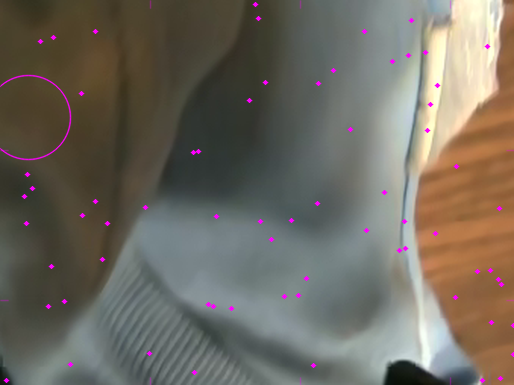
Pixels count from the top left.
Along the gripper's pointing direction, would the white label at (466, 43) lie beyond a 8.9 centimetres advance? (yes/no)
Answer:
No.
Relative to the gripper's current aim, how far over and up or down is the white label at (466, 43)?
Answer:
Right: 6.4 centimetres, up: 5.6 centimetres.
